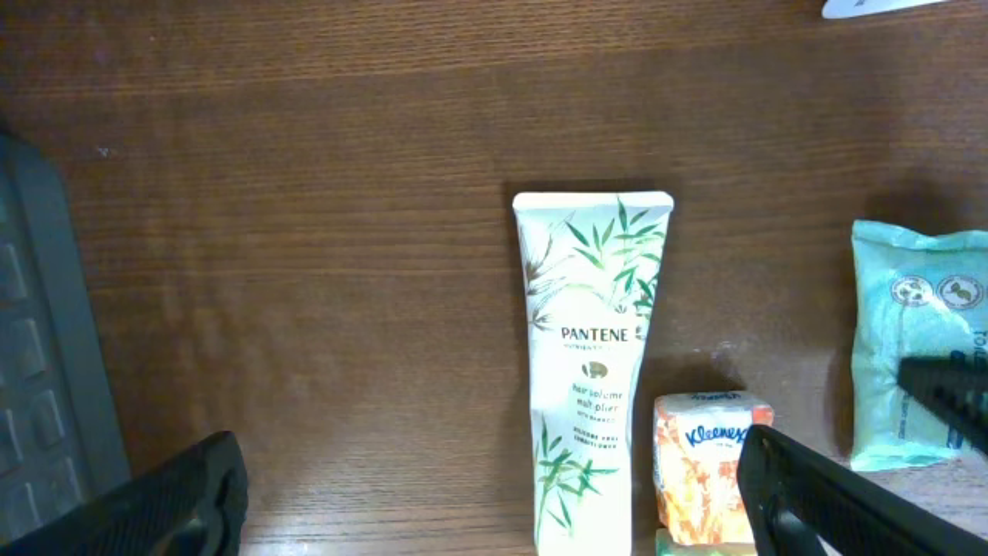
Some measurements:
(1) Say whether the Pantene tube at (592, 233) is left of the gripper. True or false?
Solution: False.
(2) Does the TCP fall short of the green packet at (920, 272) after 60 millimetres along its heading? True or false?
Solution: True.
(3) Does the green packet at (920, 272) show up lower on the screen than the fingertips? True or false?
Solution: False.
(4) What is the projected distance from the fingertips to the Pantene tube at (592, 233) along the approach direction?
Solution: ~15.4 centimetres.
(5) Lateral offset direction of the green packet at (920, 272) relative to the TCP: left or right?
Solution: Right.
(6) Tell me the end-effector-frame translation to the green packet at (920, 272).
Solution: 18.6 centimetres to the right; 2.0 centimetres down; 12.5 centimetres forward.
